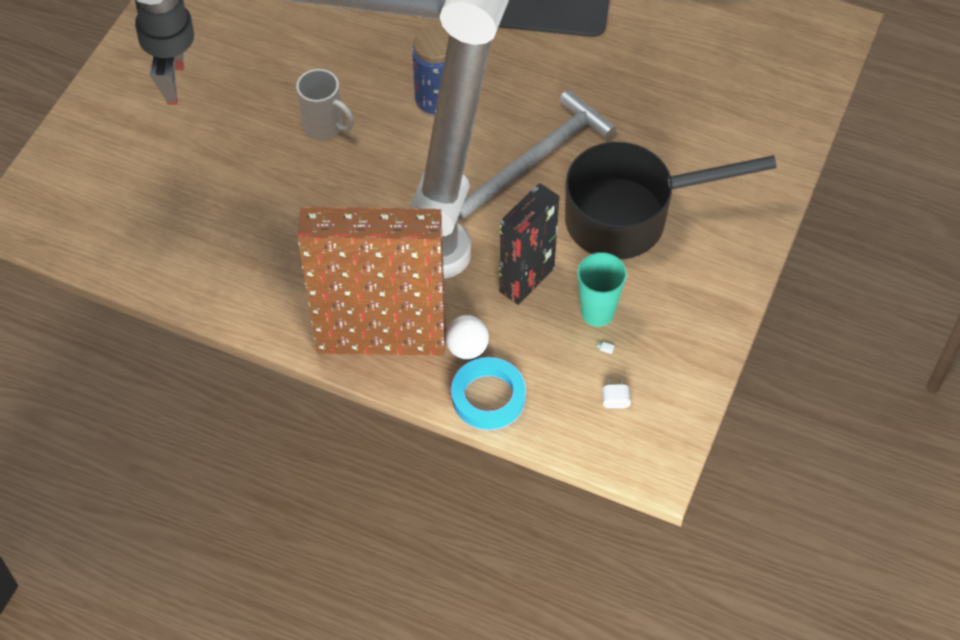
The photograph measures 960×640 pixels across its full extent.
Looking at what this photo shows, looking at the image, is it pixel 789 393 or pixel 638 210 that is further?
pixel 789 393

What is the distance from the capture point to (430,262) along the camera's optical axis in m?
2.31

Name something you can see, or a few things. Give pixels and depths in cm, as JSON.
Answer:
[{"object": "jar", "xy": [428, 65], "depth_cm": 267.1}, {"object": "hammer", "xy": [541, 150], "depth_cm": 270.9}]

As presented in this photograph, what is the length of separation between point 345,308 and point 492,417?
0.901 ft

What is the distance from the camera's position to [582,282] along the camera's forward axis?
2463 mm

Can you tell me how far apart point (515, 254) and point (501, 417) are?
0.814 ft

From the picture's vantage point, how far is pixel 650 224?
8.393 feet

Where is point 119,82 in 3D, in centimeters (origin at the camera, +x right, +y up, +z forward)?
(-62.6, 41.3, 281.9)

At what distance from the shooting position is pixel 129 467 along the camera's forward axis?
342.2cm

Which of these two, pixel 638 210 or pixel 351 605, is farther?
pixel 351 605

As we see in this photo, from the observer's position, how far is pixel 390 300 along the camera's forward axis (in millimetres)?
2393

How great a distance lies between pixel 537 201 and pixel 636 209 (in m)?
0.29

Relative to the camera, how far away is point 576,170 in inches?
103.69

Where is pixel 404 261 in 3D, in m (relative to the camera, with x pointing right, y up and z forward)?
(-0.107, 0.083, 2.305)

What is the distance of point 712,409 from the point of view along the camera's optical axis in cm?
247.3

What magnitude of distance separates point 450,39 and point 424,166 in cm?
58.2

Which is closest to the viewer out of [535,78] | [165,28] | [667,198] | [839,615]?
[165,28]

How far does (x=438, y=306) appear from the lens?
240.4cm
